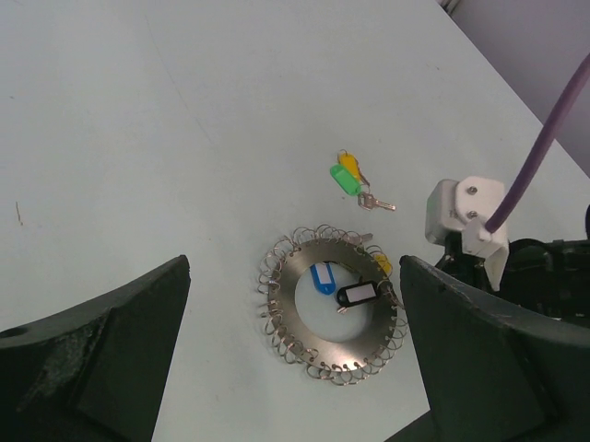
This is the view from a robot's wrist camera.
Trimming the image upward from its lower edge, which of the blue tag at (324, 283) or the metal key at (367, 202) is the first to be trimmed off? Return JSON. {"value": "the blue tag"}
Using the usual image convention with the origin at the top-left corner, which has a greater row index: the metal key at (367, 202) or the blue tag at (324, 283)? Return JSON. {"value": "the blue tag"}
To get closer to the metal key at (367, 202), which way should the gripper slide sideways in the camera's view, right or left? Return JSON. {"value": "right"}
